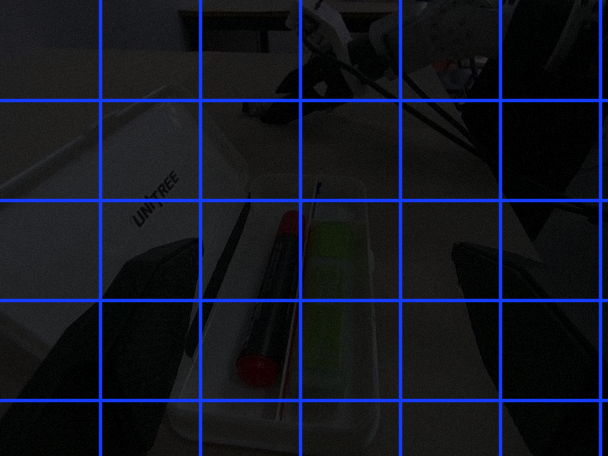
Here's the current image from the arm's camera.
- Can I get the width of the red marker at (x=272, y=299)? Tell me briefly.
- 17 mm, roughly.
